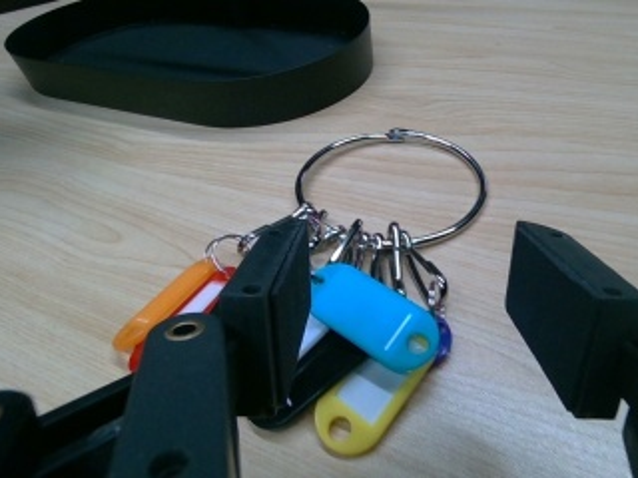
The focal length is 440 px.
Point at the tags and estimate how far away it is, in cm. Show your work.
Pixel: (371, 315)
Edge pixels: (355, 345), (390, 289)
Apparent size = √((390 - 355)² + (345 - 289)²) = 66 px
Real size ≈ 2.1 cm
Distance from the camera = focal length × real size / apparent size = 440 × 2.1 / 66 = 14.0 cm
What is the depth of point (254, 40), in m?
0.357
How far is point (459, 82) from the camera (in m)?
0.279
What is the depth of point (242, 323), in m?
0.072
